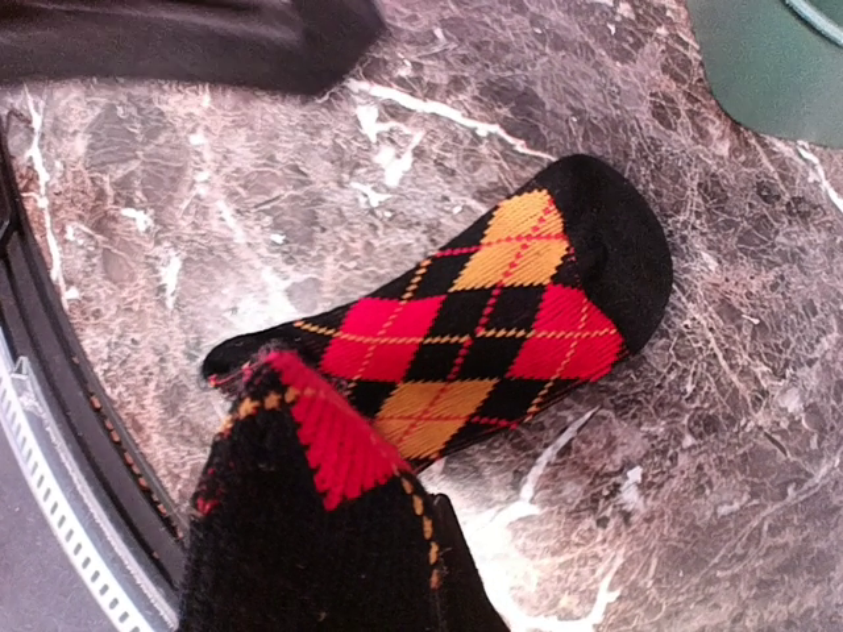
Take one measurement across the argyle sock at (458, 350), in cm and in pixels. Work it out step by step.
Physical size ≈ 6.8 cm
Endpoints: (414, 268), (501, 428)
Apparent size = sqrt((501 - 414)^2 + (428 - 268)^2) = 182 px
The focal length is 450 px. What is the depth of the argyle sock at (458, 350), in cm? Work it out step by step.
Distance = focal length * physical size / apparent size = 450 * 6.8 / 182 = 16.8 cm
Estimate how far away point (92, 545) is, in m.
0.210
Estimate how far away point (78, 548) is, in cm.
21.3
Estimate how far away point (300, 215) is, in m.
0.192
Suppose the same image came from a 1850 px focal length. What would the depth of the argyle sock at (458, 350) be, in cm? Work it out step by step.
Distance = focal length * physical size / apparent size = 1850 * 6.8 / 182 = 69.1 cm
